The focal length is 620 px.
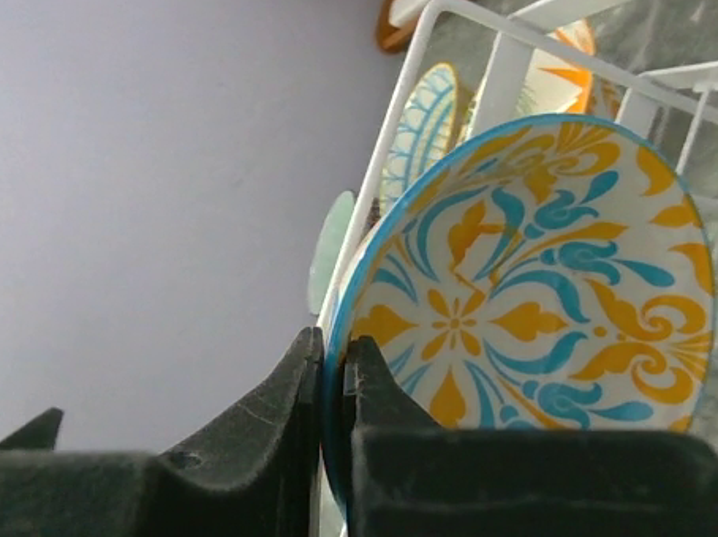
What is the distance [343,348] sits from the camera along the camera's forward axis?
13.0 centimetres

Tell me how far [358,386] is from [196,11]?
718 millimetres

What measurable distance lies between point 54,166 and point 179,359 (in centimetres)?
27.1

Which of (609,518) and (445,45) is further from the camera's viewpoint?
(445,45)

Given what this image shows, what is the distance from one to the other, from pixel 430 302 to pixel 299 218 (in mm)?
616

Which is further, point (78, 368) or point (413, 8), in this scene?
point (78, 368)

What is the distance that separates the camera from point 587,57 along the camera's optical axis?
216mm

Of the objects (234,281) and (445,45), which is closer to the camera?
(445,45)

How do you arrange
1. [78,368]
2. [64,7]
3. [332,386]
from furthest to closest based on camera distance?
1. [78,368]
2. [64,7]
3. [332,386]

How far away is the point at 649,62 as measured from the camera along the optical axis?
1.006ft

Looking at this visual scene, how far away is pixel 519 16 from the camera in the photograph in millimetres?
206

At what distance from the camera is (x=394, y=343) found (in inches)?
7.19

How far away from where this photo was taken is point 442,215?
17.8 centimetres

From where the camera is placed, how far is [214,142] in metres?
0.750

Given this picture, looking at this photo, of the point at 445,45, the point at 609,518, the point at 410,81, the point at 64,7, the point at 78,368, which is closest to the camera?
the point at 609,518

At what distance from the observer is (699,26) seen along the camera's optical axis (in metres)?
0.278

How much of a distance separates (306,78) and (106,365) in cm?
42.9

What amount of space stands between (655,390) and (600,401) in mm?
17

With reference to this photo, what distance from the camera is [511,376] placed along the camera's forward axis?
0.191 m

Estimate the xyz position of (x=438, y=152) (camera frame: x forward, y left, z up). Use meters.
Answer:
(0.491, -0.063, 0.092)

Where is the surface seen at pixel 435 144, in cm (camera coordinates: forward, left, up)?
(49.0, -6.0, 9.8)

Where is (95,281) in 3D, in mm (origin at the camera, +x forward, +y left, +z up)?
(743, 314, -16)

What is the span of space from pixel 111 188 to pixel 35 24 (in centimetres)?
19.4
